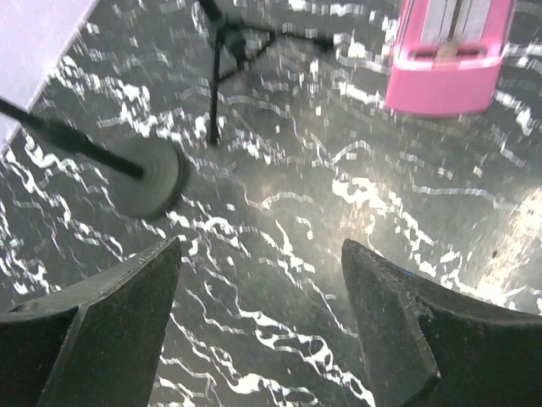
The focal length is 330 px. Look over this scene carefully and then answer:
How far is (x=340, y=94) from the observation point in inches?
14.18

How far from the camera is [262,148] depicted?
0.377 meters

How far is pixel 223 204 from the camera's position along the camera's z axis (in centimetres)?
37.7

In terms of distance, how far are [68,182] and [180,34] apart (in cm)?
26.2

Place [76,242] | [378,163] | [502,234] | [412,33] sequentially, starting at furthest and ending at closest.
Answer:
[76,242] > [378,163] > [502,234] > [412,33]

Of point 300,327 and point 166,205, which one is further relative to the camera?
point 166,205

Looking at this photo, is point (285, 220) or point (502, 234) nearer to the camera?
point (502, 234)

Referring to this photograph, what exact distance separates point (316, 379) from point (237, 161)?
0.785 feet

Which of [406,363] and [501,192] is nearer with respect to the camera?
[406,363]

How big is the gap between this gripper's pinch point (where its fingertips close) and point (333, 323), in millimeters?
197

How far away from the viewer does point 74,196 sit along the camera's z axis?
17.97 inches

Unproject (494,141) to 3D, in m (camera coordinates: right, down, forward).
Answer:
(0.210, -0.060, 0.300)

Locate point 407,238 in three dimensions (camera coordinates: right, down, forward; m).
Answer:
(0.132, 0.030, 0.306)

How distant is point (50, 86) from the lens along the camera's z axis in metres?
0.529

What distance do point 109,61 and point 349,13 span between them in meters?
0.351

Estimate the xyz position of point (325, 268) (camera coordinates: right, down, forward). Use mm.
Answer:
(59, 61, 324)

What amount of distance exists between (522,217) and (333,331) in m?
0.192

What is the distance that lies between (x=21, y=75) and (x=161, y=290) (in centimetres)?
56.7

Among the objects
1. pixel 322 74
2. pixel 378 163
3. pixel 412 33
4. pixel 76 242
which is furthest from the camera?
pixel 76 242

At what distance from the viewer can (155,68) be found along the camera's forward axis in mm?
460

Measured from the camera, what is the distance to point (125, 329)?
9.1 centimetres

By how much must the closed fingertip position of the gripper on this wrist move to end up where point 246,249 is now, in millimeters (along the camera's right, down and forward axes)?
(-17, 28, 206)

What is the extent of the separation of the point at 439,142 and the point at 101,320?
0.327m

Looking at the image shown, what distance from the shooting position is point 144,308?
4.15 inches

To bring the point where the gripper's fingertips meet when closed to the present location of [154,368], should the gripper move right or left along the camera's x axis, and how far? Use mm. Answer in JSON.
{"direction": "left", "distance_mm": 37}

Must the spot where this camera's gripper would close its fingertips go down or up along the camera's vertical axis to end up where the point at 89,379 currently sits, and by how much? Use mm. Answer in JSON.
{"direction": "down", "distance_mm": 20}

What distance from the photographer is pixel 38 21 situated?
0.497m
